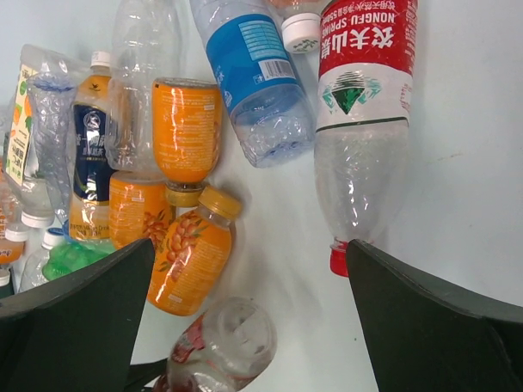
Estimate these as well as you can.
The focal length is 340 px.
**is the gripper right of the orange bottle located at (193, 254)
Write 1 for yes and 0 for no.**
1

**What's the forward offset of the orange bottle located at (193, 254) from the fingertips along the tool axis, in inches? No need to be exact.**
Looks like 3 in.

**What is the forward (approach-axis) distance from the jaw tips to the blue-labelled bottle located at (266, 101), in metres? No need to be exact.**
The blue-labelled bottle located at (266, 101): 0.14 m.

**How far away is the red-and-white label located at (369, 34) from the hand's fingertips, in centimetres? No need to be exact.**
15 cm away.

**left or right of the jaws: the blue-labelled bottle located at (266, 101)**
Confirmed: right.

